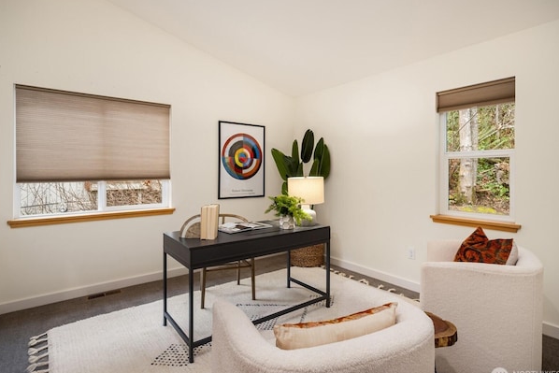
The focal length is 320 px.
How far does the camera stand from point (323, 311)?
9.25 feet

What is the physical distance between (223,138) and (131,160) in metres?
1.15

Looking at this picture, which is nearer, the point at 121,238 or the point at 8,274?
the point at 8,274

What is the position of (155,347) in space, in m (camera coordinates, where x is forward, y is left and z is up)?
(2.24, 0.88, -1.14)

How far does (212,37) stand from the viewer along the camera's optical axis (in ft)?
11.7

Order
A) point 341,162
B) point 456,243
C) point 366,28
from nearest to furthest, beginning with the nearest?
point 456,243, point 366,28, point 341,162

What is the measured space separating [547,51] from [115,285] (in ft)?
14.3

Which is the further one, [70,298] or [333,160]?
[333,160]

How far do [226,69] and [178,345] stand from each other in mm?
3215

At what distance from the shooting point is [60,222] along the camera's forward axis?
3.02 m

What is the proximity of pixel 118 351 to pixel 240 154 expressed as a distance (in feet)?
8.68

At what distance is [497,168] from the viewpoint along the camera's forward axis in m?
2.83

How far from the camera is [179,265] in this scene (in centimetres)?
378

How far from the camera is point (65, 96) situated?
303cm

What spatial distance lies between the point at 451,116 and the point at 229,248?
2.51 metres

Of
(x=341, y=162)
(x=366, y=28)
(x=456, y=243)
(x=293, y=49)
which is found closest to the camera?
(x=456, y=243)

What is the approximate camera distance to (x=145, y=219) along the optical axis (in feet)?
11.6

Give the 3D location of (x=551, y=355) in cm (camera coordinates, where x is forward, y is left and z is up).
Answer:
(217, -185, -115)

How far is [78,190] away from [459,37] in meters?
3.86

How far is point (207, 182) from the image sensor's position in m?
3.97

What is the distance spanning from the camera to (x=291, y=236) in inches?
102

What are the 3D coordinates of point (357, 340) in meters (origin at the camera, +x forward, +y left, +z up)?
(0.95, -0.23, -0.46)

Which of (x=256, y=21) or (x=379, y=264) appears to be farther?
(x=379, y=264)
